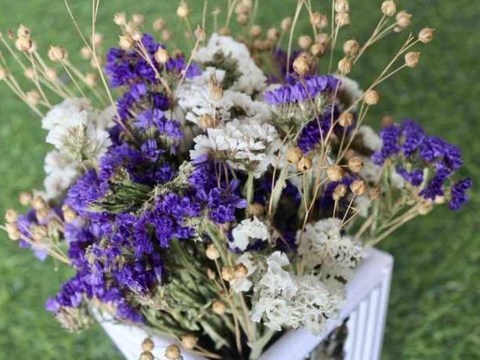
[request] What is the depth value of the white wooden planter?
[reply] About 410 millimetres
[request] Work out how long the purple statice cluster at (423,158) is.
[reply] About 49 millimetres
